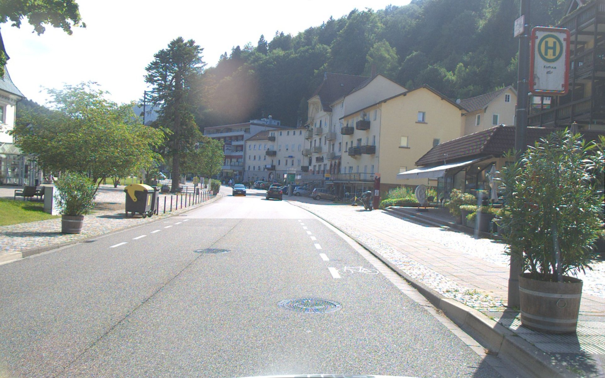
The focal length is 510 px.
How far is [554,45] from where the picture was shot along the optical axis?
628cm

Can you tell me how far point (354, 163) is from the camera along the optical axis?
74.0m

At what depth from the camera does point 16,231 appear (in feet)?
48.2

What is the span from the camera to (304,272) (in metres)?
9.30

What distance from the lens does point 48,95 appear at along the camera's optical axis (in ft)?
81.3

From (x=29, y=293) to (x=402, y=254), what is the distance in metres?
7.85

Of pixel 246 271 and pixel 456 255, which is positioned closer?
pixel 246 271

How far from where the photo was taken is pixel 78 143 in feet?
75.9

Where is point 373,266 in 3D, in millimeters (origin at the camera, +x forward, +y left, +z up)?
(10033, -1305, -1515)

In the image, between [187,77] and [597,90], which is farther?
[187,77]

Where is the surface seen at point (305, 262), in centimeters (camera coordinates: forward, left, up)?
(1036, 5, -149)

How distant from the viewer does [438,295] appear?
7.21 meters

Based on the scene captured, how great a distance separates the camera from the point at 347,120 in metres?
79.0

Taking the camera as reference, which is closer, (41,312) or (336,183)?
(41,312)

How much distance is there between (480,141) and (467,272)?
18.3 metres

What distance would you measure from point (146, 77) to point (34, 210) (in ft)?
130

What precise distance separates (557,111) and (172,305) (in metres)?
34.4

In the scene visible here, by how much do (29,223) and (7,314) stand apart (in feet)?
40.5

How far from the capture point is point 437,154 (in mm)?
33800

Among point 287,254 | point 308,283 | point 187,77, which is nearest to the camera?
point 308,283

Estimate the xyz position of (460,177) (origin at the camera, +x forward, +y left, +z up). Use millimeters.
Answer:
(36397, -10945, 604)

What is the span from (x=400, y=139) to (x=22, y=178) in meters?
42.6

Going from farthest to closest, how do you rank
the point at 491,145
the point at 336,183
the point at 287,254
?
the point at 336,183 → the point at 491,145 → the point at 287,254
